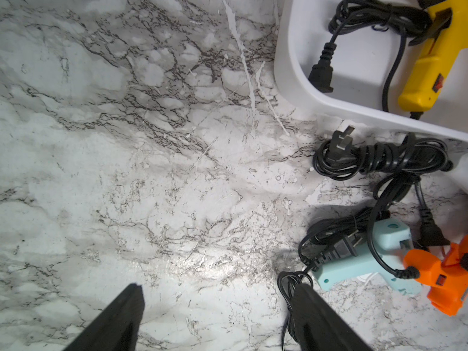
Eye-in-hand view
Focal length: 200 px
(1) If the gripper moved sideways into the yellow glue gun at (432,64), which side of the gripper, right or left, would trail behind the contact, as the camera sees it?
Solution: left
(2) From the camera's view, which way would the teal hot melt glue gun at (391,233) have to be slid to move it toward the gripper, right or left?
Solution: left
